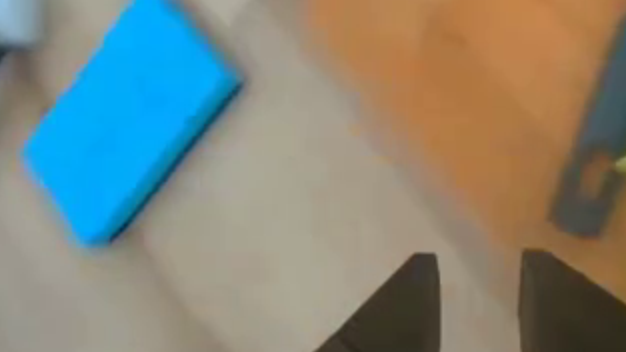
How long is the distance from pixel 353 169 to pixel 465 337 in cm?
7.9

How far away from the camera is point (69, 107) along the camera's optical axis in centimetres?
31.8

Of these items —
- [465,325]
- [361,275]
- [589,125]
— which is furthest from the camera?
[361,275]

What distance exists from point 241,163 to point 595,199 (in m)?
0.149

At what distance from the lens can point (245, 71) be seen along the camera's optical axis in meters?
0.289

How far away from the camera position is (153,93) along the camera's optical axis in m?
0.294

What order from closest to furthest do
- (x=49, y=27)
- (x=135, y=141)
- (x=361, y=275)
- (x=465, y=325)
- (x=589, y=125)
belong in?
(x=589, y=125) → (x=465, y=325) → (x=361, y=275) → (x=135, y=141) → (x=49, y=27)

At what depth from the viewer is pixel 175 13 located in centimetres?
29.4

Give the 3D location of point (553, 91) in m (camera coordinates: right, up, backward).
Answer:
(0.086, 0.030, -0.222)

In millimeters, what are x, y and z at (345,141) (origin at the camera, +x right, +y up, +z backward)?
(14, 14, -264)

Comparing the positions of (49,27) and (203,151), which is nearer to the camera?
(203,151)

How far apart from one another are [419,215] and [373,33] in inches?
2.96

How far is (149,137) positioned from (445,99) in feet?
0.429

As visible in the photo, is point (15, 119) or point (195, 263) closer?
point (195, 263)

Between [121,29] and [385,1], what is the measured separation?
0.122 metres

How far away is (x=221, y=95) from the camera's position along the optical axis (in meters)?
0.283

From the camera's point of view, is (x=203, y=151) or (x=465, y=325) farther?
(x=203, y=151)

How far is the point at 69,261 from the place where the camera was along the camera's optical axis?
337 mm

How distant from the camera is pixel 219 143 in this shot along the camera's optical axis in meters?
0.295

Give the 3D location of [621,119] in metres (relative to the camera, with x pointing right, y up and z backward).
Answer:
(0.102, 0.019, -0.202)

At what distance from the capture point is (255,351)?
0.926ft

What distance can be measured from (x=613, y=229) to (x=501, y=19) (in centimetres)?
8.6

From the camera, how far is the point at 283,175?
10.93 inches
